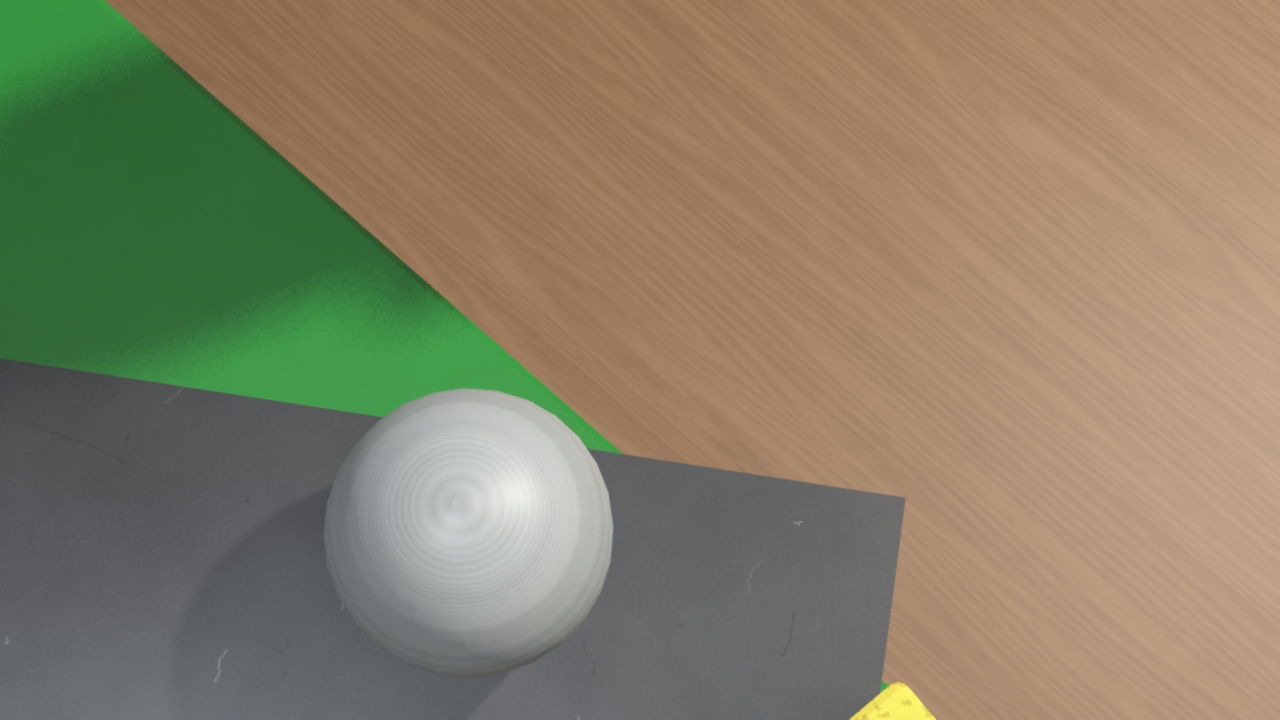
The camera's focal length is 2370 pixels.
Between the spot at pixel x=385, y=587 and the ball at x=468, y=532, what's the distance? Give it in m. Roughly 0.023 m
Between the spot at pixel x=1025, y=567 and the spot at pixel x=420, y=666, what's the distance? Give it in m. Roughly 0.746 m
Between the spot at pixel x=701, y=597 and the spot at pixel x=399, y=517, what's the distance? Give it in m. Roughly 0.094 m
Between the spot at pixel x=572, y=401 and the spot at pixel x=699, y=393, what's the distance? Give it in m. Roughly 0.068 m
